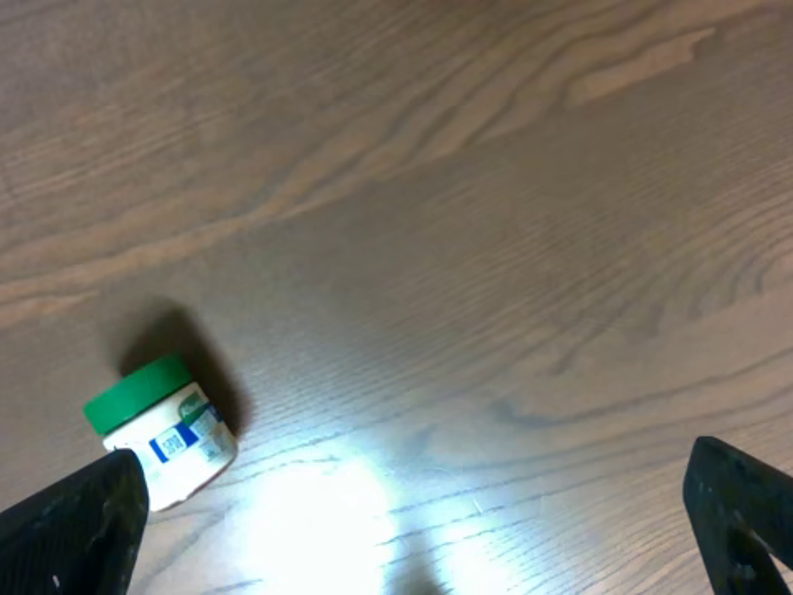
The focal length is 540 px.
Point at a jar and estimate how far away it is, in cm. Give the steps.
Position in the image: (154, 418)
Endpoints: (126, 379), (202, 487)
Size in the image = sqrt((202 - 126)**2 + (487 - 379)**2) = 132 px
Actual size ~ 8.2 cm
Distance from the camera = focal length * actual size / size in the image = 540 * 8.2 / 132 = 33.5 cm
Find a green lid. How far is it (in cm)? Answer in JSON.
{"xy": [109, 410], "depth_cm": 32.5}
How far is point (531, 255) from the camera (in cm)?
39.4
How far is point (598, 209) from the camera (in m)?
0.393
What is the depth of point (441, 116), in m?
0.385
